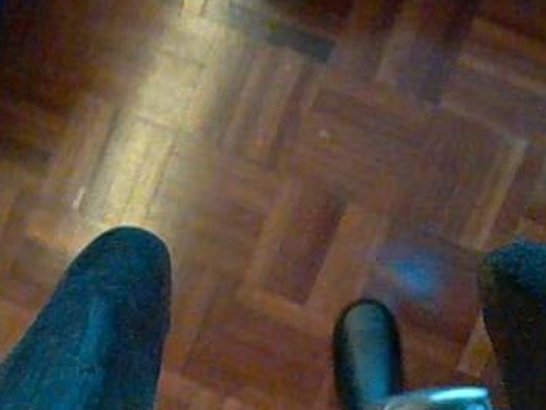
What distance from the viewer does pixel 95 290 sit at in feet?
0.247

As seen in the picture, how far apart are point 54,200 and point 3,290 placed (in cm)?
11.9

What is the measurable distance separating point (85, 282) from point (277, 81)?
0.617m

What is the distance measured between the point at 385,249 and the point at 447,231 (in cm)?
6.9

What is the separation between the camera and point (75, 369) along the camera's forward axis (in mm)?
62

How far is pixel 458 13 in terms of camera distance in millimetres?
663

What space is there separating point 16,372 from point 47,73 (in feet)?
2.285

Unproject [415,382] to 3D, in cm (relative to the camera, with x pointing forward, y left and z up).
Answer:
(66.3, -15.3, -19.2)

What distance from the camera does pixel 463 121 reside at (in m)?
0.662

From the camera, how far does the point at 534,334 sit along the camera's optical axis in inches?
3.31

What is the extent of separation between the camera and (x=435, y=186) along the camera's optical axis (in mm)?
664

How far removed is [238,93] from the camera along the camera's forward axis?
0.681 meters

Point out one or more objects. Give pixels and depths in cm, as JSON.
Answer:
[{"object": "parquet floor", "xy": [293, 155], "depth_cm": 67.6}]

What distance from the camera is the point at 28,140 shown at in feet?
2.303

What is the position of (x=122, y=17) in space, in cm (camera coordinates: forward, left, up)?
(69.3, 16.6, 20.5)
